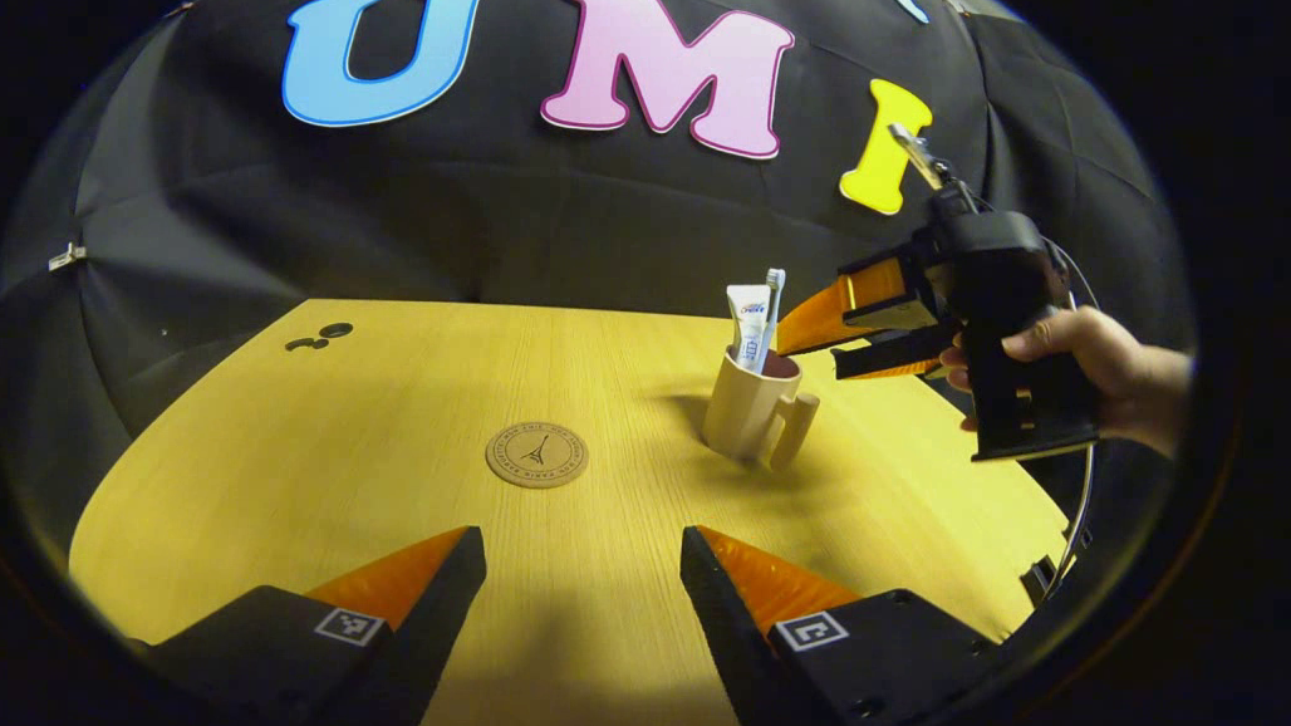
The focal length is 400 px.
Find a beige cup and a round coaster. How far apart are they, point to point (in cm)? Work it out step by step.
Beige cup: at (755, 400), depth ≈ 32.6 cm
Round coaster: at (536, 450), depth ≈ 32.9 cm
Gap in the image plane ≈ 19.4 cm
Depth gap = 32.9 − 32.6 = 0.3 cm
Distance = √(gap in the image plane² + depth gap²) = √(19.4² + 0.3²) = 19.4 cm
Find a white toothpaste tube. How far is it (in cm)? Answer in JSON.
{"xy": [749, 295], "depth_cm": 33.5}
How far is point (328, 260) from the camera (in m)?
0.526
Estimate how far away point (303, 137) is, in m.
0.381
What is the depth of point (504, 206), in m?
0.527
